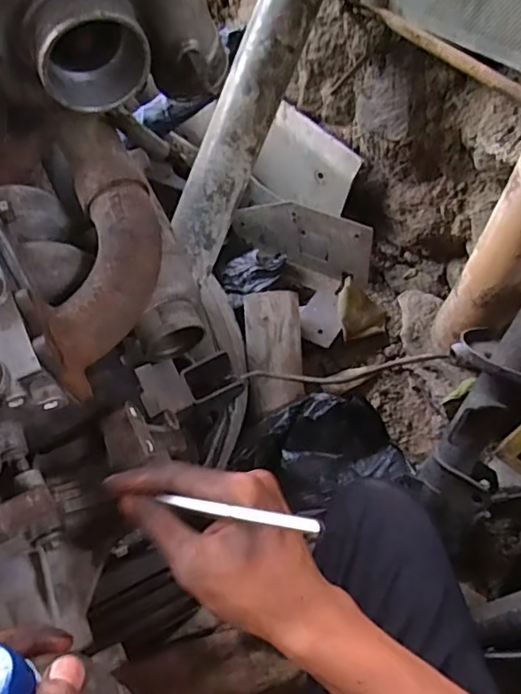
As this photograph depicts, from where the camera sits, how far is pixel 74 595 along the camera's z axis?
0.373 meters

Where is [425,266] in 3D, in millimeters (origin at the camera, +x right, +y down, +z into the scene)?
(272, -132, 935)

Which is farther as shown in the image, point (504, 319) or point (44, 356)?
point (504, 319)

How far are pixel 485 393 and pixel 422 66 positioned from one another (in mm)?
434

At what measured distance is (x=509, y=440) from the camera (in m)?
0.805

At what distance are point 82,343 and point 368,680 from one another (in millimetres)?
256

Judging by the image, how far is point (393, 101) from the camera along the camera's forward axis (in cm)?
79.0

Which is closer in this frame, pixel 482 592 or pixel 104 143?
pixel 104 143

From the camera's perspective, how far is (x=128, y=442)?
0.386 metres

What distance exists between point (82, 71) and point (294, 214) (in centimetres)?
62.7

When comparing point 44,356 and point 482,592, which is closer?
point 44,356

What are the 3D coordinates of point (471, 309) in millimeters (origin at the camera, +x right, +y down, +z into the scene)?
(269, -48, 724)

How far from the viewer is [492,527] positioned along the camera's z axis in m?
0.799

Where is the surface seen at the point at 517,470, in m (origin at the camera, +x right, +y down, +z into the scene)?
(0.367, 0.177, 0.810)

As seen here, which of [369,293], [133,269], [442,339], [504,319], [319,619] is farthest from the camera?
[369,293]

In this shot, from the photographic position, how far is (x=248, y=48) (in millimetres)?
703

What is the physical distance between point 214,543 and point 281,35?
608 millimetres

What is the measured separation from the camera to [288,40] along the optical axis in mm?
687

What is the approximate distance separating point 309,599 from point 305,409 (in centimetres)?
51.1

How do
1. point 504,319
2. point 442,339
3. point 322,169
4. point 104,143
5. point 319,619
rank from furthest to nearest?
1. point 322,169
2. point 442,339
3. point 504,319
4. point 104,143
5. point 319,619

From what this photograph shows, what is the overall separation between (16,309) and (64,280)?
58 millimetres

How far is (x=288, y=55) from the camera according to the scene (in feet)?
2.280

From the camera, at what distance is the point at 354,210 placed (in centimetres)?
96.5
